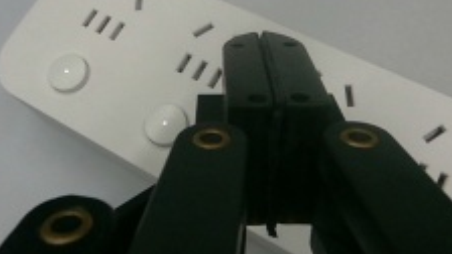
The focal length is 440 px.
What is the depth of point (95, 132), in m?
0.150
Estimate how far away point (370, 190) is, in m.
0.062
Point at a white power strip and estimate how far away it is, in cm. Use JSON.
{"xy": [105, 63], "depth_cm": 15.9}
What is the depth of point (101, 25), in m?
0.165
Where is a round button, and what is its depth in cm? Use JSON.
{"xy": [166, 123], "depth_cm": 14.7}
